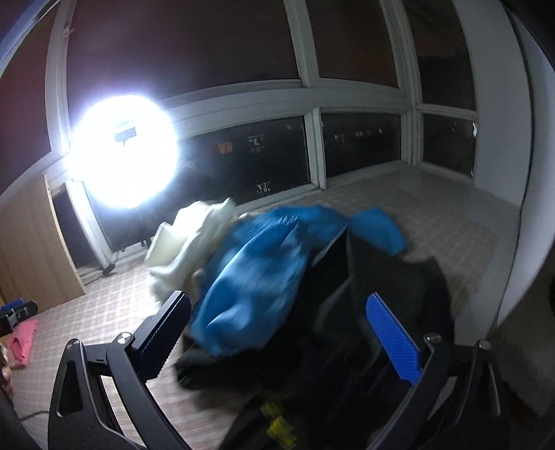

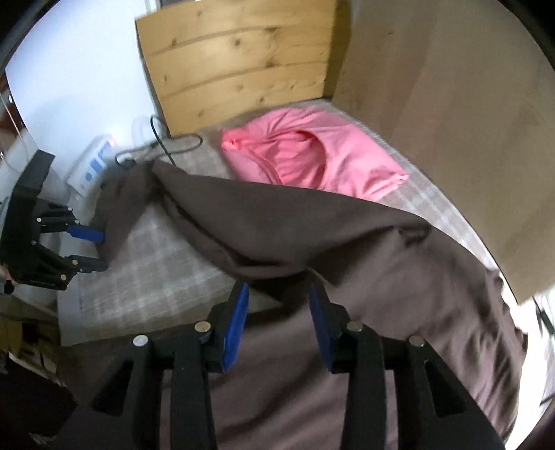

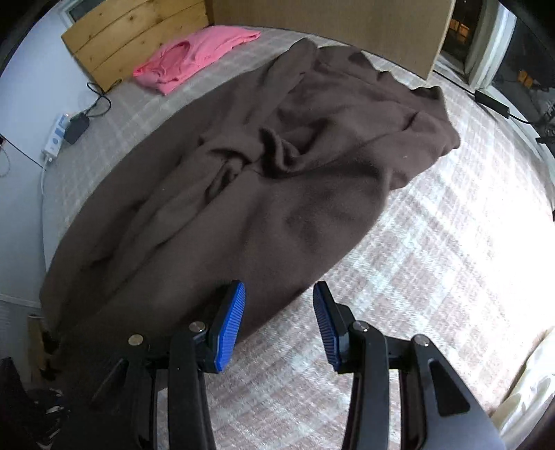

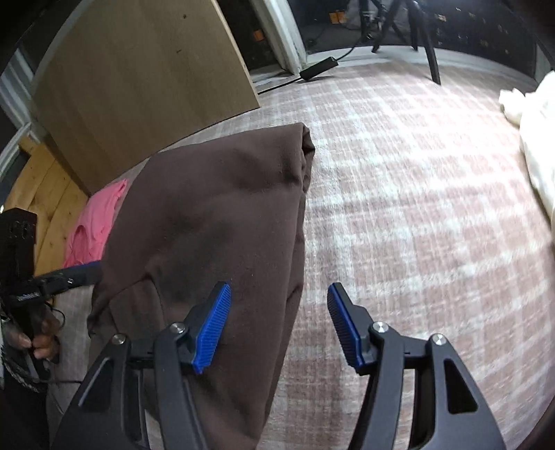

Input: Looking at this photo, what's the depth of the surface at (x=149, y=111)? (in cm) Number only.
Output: 29.7
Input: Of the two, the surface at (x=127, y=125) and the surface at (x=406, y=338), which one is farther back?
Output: surface at (x=127, y=125)
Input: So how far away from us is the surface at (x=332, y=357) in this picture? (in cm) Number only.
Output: 12.3
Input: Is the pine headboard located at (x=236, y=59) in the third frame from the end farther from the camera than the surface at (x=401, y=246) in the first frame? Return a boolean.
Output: false
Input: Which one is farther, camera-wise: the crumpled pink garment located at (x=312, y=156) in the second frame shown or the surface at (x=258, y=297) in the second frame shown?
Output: crumpled pink garment located at (x=312, y=156) in the second frame shown
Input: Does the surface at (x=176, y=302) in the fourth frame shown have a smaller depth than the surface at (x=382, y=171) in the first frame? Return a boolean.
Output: true
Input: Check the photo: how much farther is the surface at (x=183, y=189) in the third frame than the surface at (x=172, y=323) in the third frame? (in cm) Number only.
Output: 2.1
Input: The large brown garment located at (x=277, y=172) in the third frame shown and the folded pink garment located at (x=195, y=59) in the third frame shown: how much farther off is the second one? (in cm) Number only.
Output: 9.7
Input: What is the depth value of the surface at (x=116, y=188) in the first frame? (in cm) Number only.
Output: 43.6
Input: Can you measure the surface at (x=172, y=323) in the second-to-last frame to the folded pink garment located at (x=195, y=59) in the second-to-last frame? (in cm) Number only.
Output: 38.0
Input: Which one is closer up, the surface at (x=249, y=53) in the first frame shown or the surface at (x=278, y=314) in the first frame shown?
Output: surface at (x=278, y=314) in the first frame shown
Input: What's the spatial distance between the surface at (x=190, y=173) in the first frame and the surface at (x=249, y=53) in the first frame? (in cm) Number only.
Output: 46.1
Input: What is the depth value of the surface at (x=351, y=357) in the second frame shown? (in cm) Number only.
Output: 6.3
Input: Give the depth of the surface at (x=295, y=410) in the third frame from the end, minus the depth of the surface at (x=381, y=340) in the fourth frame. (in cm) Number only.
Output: 5.8
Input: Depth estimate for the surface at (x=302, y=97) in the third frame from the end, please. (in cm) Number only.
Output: 40.1
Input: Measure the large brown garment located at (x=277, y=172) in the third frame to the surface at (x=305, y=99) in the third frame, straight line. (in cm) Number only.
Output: 8.8
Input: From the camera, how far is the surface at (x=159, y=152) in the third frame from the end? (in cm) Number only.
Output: 33.0
